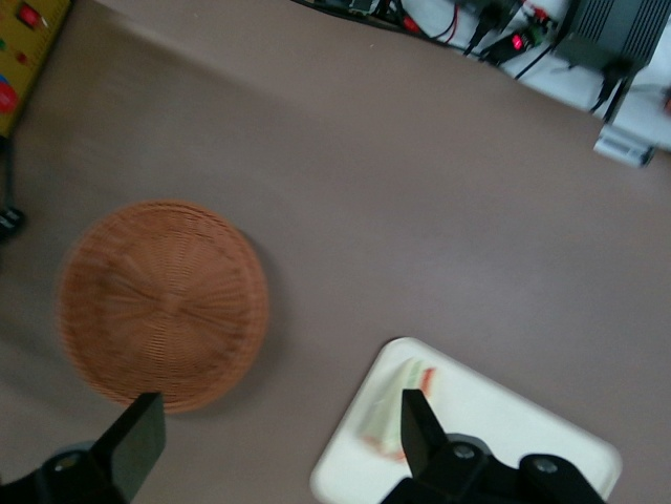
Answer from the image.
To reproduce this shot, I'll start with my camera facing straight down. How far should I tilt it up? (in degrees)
Approx. 4°.
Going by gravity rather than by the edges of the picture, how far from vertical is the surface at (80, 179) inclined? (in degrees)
Approx. 90°.
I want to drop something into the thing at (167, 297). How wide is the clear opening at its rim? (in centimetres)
Approx. 27.5 cm.
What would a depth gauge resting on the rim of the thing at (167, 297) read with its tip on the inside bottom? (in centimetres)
Approx. 4.0 cm.
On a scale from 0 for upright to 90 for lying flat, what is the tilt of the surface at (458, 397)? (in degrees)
Approx. 89°.
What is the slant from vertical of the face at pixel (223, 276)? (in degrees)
Approx. 89°.
